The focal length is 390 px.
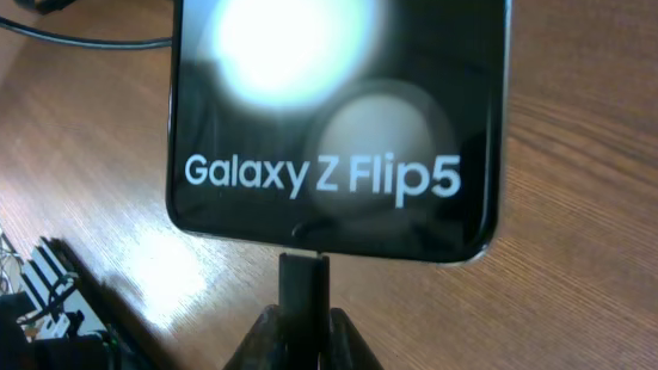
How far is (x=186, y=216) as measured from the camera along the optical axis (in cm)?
8.1

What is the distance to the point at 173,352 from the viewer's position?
0.360 meters

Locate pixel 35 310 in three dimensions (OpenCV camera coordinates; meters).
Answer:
(-0.332, 0.142, 0.417)

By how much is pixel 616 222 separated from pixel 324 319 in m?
0.244

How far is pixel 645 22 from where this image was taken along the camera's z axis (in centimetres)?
27.0

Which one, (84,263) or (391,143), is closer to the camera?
(391,143)

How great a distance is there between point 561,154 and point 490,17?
0.808ft

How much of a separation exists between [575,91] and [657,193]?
83mm

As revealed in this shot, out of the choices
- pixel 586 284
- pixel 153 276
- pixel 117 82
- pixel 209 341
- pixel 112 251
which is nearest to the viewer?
pixel 586 284

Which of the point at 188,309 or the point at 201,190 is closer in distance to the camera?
the point at 201,190

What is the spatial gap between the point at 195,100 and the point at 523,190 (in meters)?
0.254

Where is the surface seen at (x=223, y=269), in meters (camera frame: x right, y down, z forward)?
(-0.099, 0.079, 0.359)

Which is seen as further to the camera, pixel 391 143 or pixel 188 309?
pixel 188 309

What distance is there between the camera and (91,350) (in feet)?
1.098

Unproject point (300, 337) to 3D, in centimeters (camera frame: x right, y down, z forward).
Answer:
(-0.6, 3.3, 8.3)

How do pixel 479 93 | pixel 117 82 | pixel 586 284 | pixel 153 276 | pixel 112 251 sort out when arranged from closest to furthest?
pixel 479 93 → pixel 586 284 → pixel 153 276 → pixel 112 251 → pixel 117 82

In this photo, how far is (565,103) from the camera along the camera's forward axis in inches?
10.92

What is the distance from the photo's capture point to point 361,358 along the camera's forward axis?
67 mm

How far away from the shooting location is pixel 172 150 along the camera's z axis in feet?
0.269

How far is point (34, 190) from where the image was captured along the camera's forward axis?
52.3 centimetres

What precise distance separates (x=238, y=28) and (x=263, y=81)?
0.50 inches

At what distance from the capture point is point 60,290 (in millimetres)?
411

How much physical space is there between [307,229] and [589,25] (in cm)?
30.9
